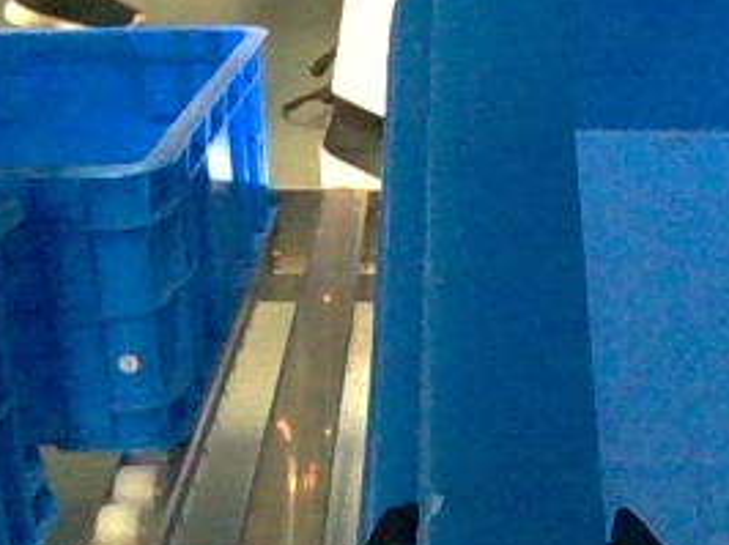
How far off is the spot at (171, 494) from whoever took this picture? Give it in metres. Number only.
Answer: 0.59
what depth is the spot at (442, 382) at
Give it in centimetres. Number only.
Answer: 10
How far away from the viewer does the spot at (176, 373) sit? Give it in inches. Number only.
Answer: 24
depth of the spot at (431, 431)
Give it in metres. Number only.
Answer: 0.10
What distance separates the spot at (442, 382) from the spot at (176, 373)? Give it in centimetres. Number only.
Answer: 52
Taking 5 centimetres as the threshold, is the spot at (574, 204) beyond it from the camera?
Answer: Yes.
